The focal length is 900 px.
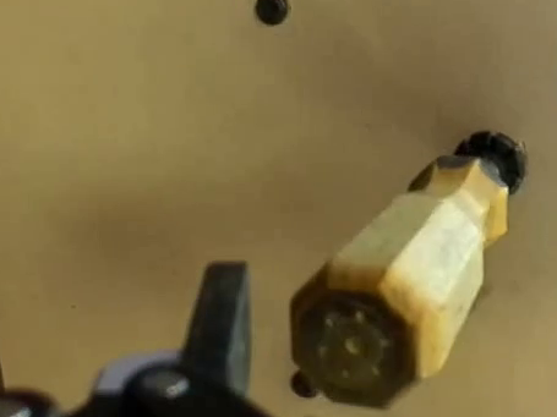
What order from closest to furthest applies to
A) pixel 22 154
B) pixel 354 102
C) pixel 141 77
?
pixel 354 102
pixel 141 77
pixel 22 154

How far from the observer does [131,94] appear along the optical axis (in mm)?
414

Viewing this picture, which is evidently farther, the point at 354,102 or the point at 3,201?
the point at 3,201

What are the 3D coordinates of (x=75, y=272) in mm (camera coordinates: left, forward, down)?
(101, 455, 32)

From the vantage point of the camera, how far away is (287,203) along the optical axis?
1.302 ft

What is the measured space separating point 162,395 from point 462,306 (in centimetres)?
12.8

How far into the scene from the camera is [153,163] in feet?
1.375

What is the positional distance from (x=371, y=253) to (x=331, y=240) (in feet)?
0.615

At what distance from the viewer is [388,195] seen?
0.377m

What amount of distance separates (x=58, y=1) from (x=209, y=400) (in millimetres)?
340

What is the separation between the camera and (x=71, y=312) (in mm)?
463

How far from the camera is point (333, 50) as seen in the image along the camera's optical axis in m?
0.369

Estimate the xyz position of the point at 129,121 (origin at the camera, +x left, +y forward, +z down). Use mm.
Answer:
(69, 418, -40)

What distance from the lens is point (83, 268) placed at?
45.2 centimetres

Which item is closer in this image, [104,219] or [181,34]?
[181,34]

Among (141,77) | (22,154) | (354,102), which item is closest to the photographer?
(354,102)

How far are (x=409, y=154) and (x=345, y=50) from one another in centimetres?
5.0

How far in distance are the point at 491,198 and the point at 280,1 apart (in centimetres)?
13.9

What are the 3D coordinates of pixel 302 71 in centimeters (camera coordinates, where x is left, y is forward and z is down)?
(-1.1, 37.8, -5.8)

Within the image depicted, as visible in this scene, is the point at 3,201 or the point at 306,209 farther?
the point at 3,201

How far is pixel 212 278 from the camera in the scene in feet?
0.494

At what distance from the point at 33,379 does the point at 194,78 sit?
195mm

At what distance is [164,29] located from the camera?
39.9 cm
